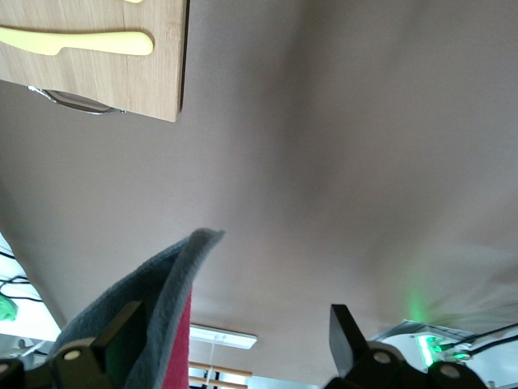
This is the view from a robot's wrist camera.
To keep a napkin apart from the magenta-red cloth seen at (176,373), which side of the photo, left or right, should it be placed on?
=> right
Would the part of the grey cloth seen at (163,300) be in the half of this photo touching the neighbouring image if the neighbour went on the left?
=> yes
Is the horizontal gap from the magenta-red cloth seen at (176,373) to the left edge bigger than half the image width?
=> no
